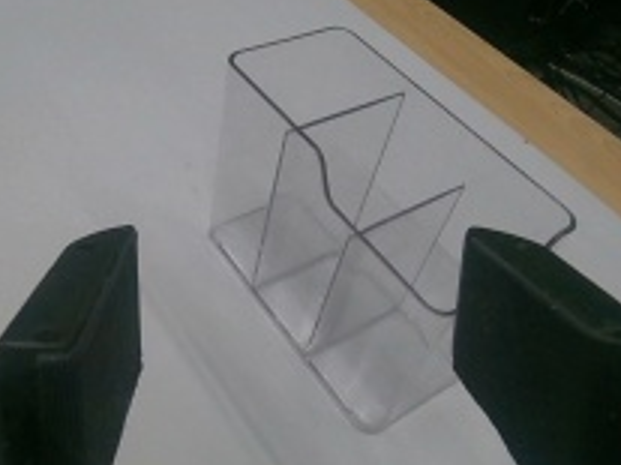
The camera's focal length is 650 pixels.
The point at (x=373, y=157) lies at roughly 28.3 centimetres from the camera.
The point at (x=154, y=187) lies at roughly 33.8 centimetres from the camera.
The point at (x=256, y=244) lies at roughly 28.4 centimetres from the camera.
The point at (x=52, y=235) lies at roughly 30.2 centimetres from the camera.
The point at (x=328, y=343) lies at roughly 26.8 centimetres from the camera.
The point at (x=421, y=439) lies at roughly 27.5 centimetres from the camera.
